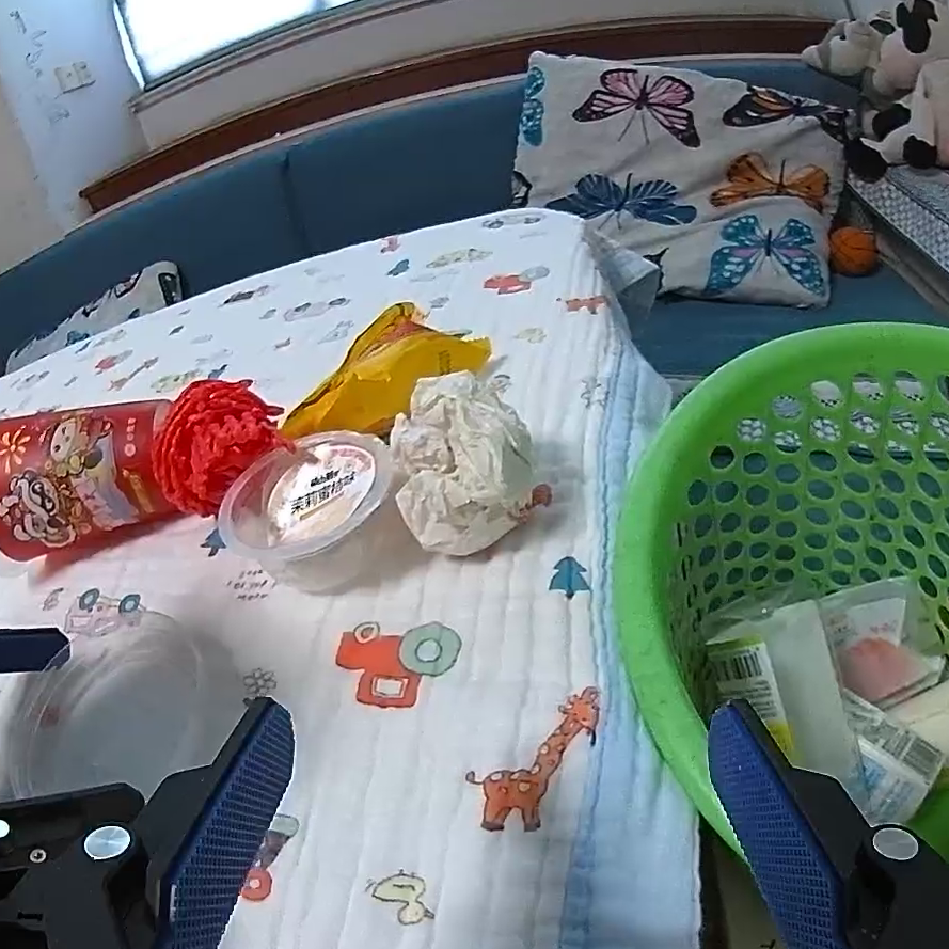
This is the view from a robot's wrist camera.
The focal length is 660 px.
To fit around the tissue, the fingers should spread 1.8 inches.
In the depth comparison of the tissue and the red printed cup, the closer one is the tissue.
